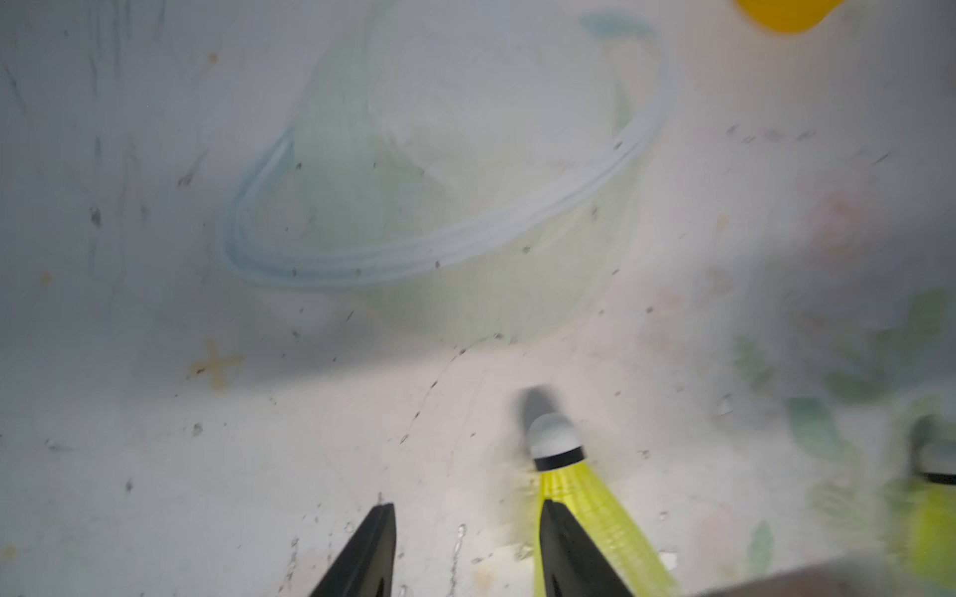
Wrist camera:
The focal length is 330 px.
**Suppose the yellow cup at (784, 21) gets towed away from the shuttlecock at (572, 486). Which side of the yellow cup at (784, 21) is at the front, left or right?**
right

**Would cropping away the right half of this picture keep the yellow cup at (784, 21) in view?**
no

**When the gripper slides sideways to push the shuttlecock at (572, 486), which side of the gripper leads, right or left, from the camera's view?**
right

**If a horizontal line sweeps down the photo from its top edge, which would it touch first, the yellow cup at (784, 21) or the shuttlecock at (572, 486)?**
the yellow cup

